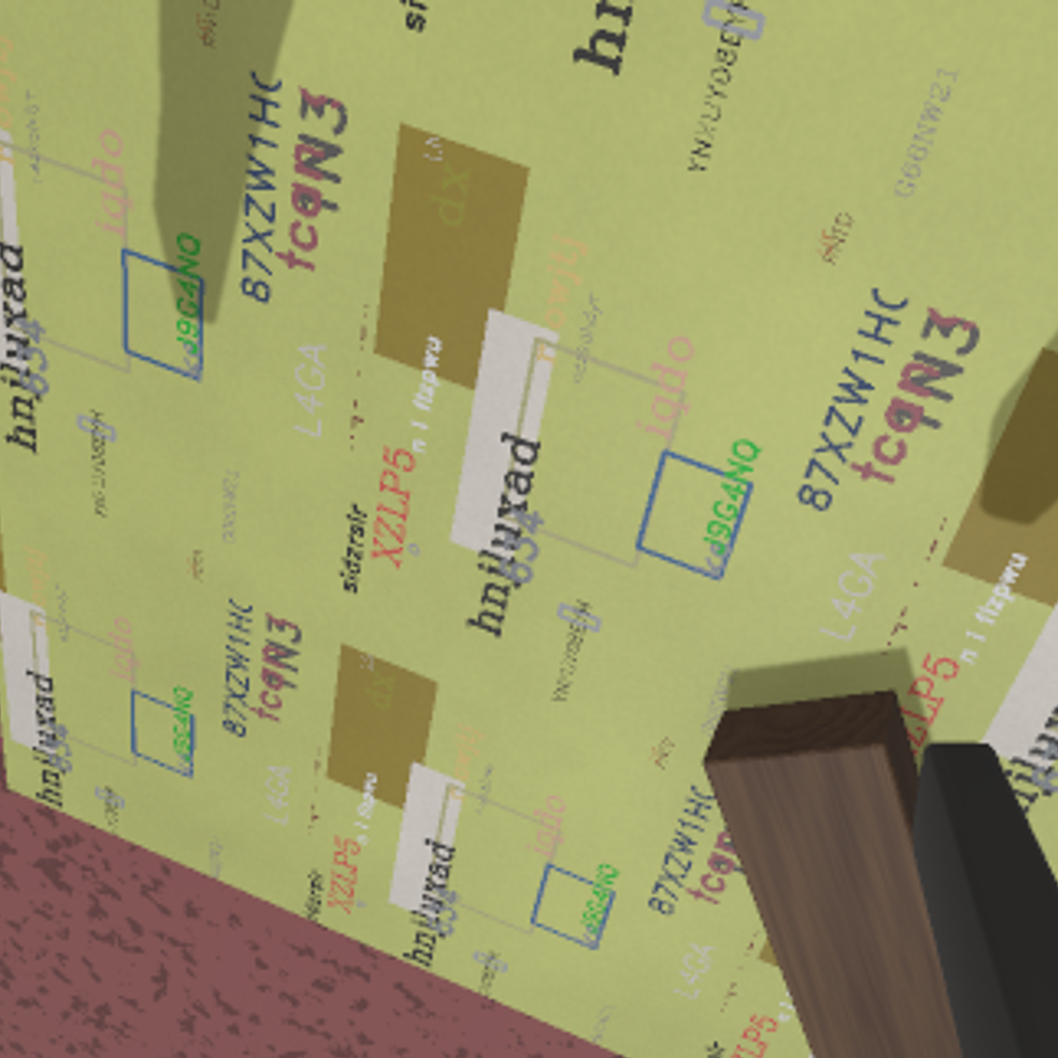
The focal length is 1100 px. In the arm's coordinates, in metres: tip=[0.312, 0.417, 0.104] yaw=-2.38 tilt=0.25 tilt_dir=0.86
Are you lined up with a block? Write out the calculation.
Block: pixel (836, 872)
Spot straight below the gripper: (569, 556)
Error right in the picture ~ 0.034 m
Error up in the picture ~ -0.030 m
Picture right, in the arm's axes = (cos(yaw), sin(yaw)) = (cos(-2.38), sin(-2.38)) = (-0.724, -0.690)
Picture up, in the arm's axes = (-sin(yaw), cos(yaw)) = (0.690, -0.724)
Move = error right * picture right + error up * picture up = 0.034 * (-0.724, -0.690) + (-0.030) * (0.690, -0.724) = (-0.045, -0.002) m
New position = tip + move = (0.312, 0.417) + (-0.045, -0.002) = (0.267, 0.415) m
Length of the move = sqrt((-0.045)**2 + (-0.002)**2) = 0.045 m
Lined up (within 0.02 m)? 0.045 >= 0.02, so no
